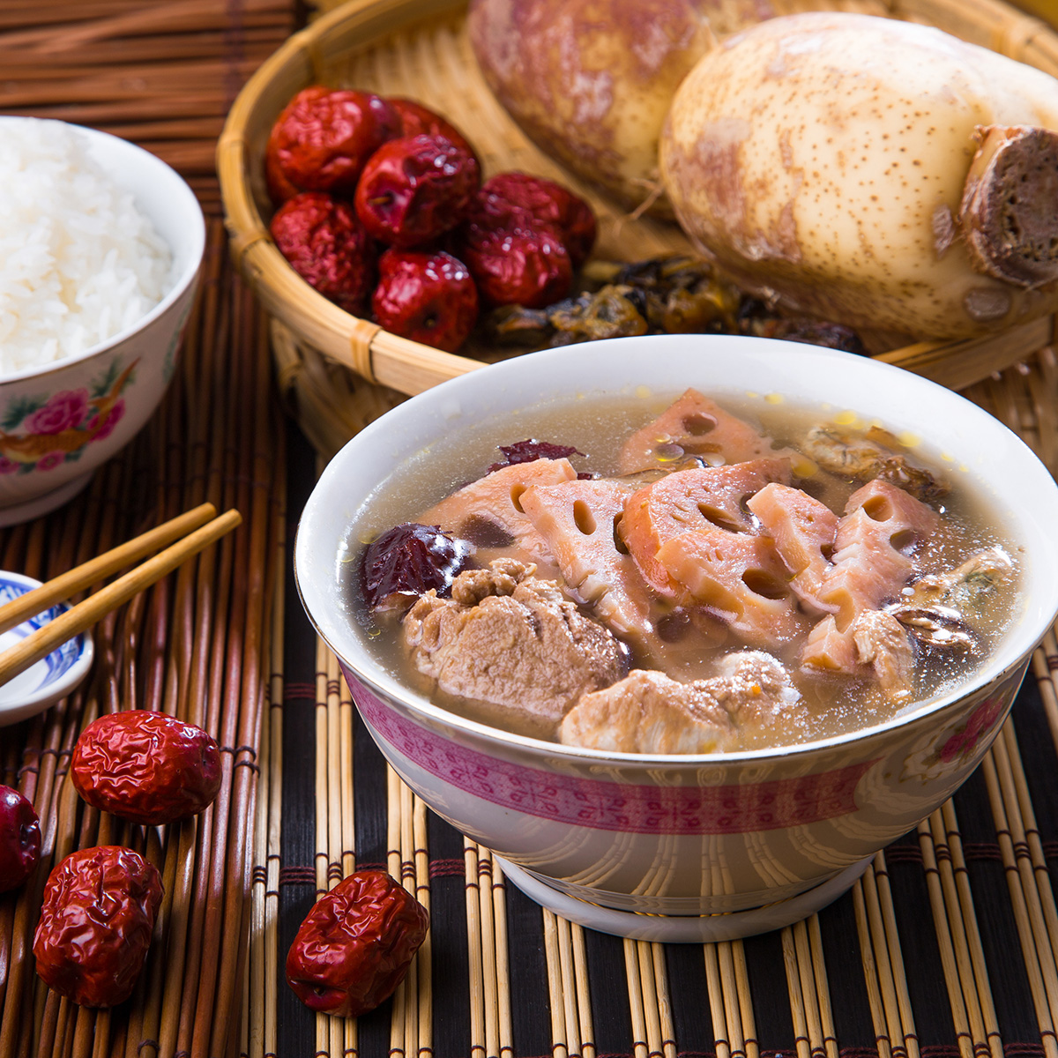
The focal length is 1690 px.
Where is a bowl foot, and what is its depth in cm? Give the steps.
Position in the image: (683, 924)
Endpoints: (506, 876), (836, 898)
Size in the image = √((836 − 506)² + (898 − 876)²) = 331 px
True size ≈ 6.3 cm
Distance = focal length × true size ÷ size in the image = 1690 × 6.3 ÷ 331 = 32.2 cm
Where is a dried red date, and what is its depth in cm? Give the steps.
Position in the image: (96, 924)
Endpoints: (75, 1002), (117, 845)
Size in the image = √((117 − 75)² + (1002 − 845)²) = 163 px
True size ≈ 2.9 cm
Distance = focal length × true size ÷ size in the image = 1690 × 2.9 ÷ 163 = 30.1 cm
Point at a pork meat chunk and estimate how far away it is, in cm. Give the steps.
Position in the image: (689, 710)
Endpoints: (559, 729), (800, 697)
Size in the image = √((800 − 559)² + (729 − 697)²) = 243 px
True size ≈ 4.0 cm
Distance = focal length × true size ÷ size in the image = 1690 × 4.0 ÷ 243 = 27.8 cm
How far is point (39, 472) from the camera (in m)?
0.400
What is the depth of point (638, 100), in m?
0.463
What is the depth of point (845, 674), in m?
0.294
